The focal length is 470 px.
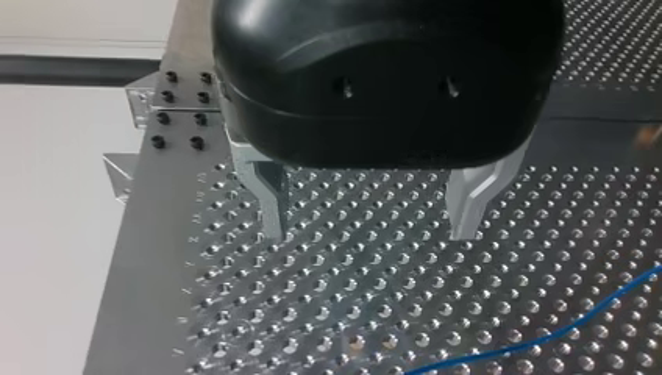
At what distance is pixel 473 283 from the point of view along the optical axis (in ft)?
1.055

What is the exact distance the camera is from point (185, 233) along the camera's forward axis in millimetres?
324

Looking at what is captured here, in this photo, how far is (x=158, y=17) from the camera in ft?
1.785

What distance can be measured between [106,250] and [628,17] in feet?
2.252

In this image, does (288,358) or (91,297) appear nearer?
(288,358)

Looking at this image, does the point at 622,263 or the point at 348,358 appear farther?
the point at 622,263

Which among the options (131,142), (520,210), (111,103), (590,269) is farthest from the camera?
(111,103)

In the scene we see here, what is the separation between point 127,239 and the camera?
12.43 inches

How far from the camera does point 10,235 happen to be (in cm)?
34.2

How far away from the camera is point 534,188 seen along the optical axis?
1.283 feet

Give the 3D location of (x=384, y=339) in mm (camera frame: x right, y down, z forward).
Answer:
(29, 83, 287)

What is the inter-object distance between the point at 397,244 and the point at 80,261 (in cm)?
22.2

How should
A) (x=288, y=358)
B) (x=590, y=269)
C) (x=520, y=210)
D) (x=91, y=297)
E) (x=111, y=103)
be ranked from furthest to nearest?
(x=111, y=103), (x=520, y=210), (x=590, y=269), (x=91, y=297), (x=288, y=358)

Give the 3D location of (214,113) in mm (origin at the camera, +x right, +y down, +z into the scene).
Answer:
(-106, -77, 413)

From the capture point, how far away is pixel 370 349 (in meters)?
0.282

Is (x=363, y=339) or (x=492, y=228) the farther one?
(x=492, y=228)

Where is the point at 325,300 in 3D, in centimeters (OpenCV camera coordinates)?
(-0.7, 6.2, 30.0)

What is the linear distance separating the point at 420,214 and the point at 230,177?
149mm

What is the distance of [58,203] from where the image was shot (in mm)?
368

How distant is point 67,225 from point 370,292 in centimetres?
23.0

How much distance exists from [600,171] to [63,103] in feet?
1.643

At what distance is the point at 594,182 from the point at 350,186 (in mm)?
210

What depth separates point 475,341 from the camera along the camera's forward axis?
0.962ft
